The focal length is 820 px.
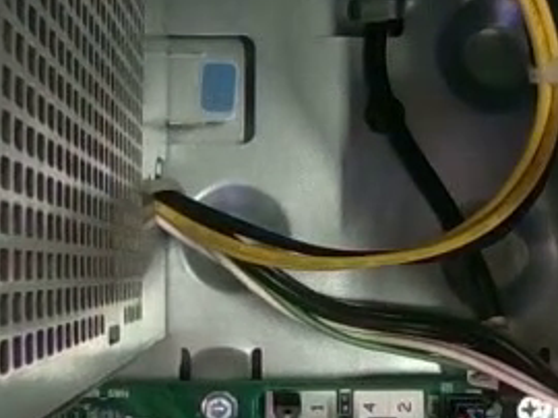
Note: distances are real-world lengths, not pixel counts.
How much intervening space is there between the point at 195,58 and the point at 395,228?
65mm

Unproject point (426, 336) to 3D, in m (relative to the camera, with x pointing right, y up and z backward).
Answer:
(0.034, -0.029, -0.188)

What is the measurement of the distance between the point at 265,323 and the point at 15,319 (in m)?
0.126

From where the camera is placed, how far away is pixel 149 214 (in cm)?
17.3

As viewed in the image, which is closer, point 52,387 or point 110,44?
point 52,387

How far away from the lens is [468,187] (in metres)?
0.205

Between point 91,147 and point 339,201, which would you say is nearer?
point 91,147

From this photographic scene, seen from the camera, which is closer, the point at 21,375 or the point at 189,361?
the point at 21,375

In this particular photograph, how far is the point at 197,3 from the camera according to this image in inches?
8.17

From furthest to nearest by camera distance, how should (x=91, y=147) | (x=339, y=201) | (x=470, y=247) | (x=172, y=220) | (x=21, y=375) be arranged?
(x=339, y=201)
(x=172, y=220)
(x=470, y=247)
(x=91, y=147)
(x=21, y=375)

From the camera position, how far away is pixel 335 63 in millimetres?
207

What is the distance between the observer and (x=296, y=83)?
0.206m

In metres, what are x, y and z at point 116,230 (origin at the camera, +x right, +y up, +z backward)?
(-0.027, -0.004, -0.134)

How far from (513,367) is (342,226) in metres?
0.053

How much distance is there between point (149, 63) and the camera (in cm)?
17.5

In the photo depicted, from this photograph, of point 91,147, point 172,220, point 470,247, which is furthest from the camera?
point 172,220

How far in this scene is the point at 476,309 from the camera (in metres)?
0.202

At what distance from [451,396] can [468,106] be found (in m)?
0.072

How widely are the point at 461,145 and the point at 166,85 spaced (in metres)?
0.075

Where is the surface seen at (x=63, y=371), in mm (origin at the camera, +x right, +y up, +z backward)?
(-26, -19, -97)

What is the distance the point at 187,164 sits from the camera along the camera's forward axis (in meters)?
0.204

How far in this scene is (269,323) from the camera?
0.201 metres

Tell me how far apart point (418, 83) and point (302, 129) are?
31 mm
